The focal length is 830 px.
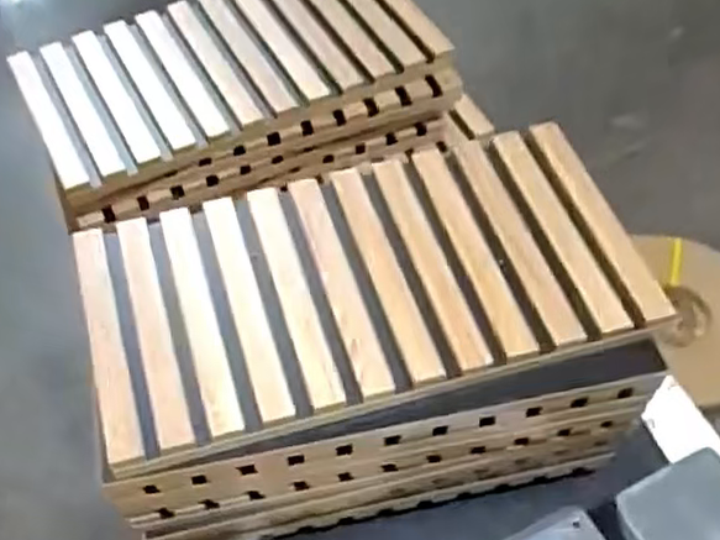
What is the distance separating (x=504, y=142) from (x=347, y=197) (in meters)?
0.129

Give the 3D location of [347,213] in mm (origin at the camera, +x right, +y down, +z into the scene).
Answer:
(-9, -39, 576)

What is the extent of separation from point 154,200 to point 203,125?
7.5 cm

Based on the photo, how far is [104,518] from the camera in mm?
1510

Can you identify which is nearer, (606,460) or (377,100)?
(606,460)

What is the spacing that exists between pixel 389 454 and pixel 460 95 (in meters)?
0.373

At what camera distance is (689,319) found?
69.58 inches

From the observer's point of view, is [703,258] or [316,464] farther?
[703,258]

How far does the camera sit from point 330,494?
570 mm

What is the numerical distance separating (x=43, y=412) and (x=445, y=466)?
1.269 m

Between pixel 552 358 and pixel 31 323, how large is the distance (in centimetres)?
146.0

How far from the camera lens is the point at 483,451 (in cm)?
57.2

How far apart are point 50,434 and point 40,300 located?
30.5 centimetres

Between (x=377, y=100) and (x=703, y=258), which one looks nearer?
(x=377, y=100)

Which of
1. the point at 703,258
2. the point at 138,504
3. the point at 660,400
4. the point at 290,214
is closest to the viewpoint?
the point at 138,504

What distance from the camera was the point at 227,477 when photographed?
0.513 metres

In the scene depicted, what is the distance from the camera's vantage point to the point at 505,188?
604 mm

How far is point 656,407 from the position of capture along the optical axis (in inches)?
28.76

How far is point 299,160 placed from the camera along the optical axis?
0.745 m

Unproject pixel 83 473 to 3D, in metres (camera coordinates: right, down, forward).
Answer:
(-0.540, 0.396, 1.566)

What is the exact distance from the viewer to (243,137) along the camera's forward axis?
701 mm

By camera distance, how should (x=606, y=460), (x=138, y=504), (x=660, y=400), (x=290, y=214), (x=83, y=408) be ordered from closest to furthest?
(x=138, y=504) → (x=290, y=214) → (x=606, y=460) → (x=660, y=400) → (x=83, y=408)

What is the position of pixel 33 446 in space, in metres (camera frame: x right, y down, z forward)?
(-0.652, 0.352, 1.603)
